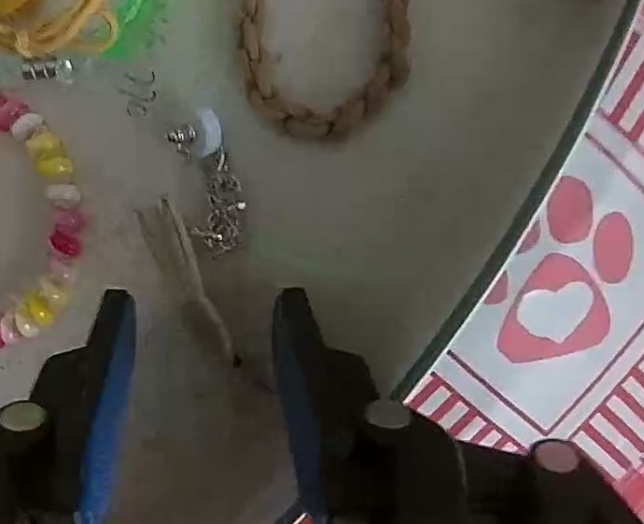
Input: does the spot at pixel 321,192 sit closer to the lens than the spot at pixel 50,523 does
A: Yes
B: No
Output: B
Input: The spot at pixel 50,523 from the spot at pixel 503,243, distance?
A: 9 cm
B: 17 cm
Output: A
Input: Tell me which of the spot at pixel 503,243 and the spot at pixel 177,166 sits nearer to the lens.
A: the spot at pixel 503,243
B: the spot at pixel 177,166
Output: A
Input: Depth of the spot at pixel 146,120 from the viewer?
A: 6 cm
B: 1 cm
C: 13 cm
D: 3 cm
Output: C
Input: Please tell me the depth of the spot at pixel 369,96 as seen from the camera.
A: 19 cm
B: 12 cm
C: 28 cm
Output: B
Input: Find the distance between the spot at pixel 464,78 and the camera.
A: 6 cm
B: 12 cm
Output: B
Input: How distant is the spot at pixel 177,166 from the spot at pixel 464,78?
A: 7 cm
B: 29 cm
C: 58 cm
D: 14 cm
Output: A
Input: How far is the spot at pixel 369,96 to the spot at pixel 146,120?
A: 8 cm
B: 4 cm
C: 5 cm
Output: C
